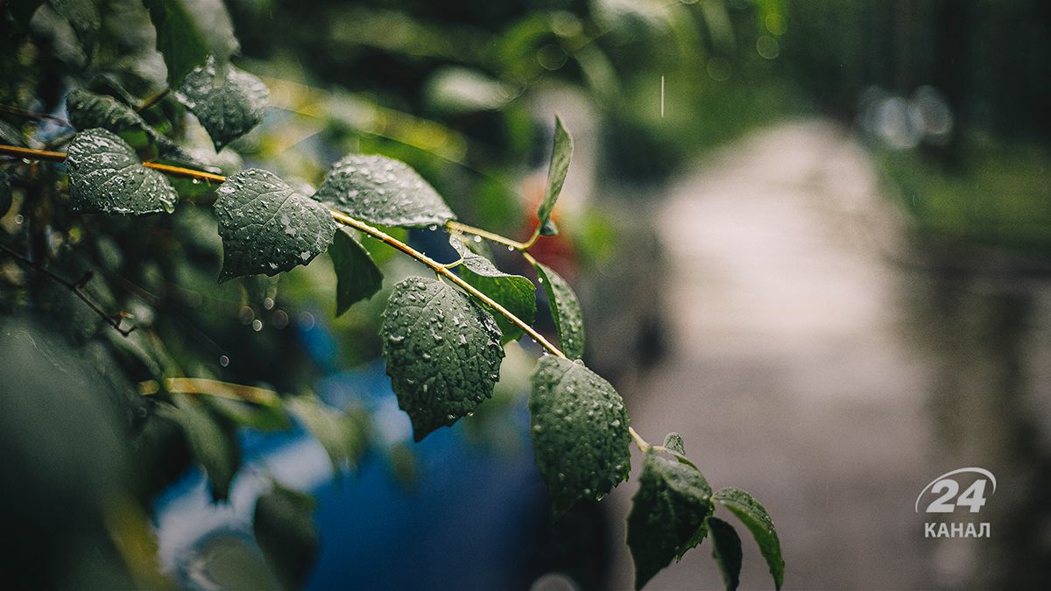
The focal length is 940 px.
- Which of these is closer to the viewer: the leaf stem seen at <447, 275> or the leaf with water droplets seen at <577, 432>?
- The leaf with water droplets
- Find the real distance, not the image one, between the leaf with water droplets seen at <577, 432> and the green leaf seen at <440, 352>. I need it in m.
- Approx. 0.059m
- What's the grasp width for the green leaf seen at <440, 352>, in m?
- Approx. 0.042m
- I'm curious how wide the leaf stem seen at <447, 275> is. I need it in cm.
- Approx. 0.3cm
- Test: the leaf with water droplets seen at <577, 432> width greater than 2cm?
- Yes
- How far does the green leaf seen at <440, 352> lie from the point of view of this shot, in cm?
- Approx. 35.0cm
